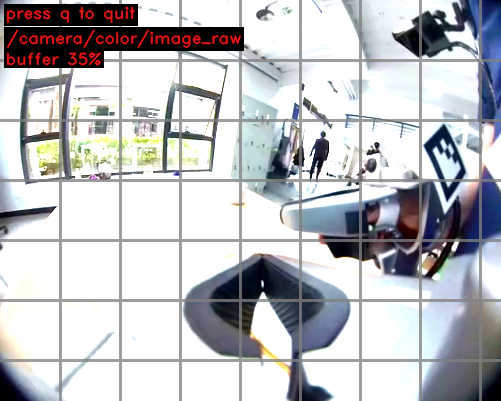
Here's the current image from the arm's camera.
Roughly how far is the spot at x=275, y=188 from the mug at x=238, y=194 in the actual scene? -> 8.3 ft.
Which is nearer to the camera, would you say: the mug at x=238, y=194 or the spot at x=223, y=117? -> The mug at x=238, y=194.
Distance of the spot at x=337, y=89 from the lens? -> 13.1 ft.
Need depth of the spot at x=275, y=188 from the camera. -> 10.0 ft.
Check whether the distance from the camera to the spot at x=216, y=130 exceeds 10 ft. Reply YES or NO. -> NO.
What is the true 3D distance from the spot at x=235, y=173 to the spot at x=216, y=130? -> 3.1 ft.
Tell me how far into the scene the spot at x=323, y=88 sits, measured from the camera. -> 12.1 ft.
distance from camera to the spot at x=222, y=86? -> 6.5 ft.
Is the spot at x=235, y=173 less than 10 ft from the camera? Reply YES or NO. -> YES.
